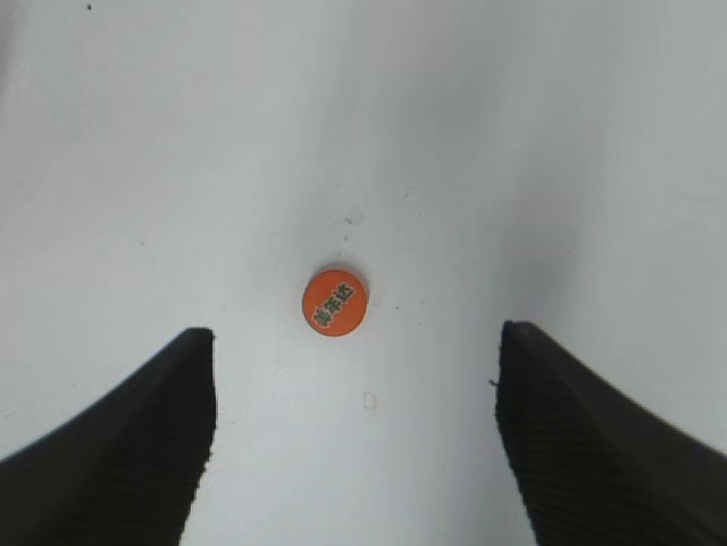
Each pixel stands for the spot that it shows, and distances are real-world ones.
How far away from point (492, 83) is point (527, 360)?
0.173 metres

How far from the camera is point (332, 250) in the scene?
9.83 inches

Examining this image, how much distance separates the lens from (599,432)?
0.256 ft

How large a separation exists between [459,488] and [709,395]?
120 millimetres

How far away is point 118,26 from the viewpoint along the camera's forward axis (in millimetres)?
245

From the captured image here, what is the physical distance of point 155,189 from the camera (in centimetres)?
24.8

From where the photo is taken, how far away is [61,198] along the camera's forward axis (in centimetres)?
24.9

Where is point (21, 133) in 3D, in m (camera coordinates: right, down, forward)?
(-0.152, -0.052, 0.247)

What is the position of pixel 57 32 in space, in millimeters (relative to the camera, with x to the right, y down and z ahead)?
(-134, -96, 245)

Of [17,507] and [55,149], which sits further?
[55,149]

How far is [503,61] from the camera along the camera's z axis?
0.803 feet

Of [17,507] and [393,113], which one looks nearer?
[17,507]

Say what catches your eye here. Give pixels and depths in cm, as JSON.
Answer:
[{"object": "cap", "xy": [335, 298], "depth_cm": 23.9}]

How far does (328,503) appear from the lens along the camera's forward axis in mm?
257

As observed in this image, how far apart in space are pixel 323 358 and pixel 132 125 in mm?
133

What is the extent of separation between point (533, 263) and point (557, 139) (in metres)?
0.056

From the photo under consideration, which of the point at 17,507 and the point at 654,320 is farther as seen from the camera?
the point at 654,320

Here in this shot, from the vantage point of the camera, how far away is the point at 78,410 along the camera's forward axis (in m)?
0.254
